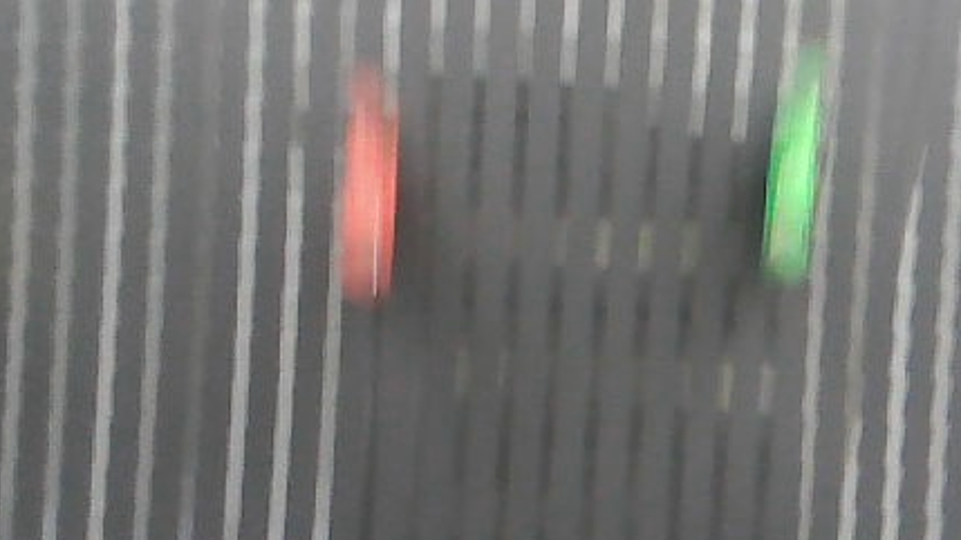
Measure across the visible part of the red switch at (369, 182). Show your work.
Actual span ≈ 8.5 cm
Opposite edges: (364, 301), (375, 71)
Span in the image = √((375 − 364)² + (301 − 71)²) = 230 px
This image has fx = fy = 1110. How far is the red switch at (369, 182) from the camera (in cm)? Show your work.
Distance from the camera = focal length × actual span / span in the image = 1110 × 8.5 / 230 = 41.0 cm
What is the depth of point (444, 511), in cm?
41.0
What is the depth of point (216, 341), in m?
0.407
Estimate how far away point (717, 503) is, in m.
0.413
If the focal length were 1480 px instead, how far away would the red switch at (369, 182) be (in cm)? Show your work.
Distance from the camera = focal length × actual span / span in the image = 1480 × 8.5 / 230 = 54.7 cm
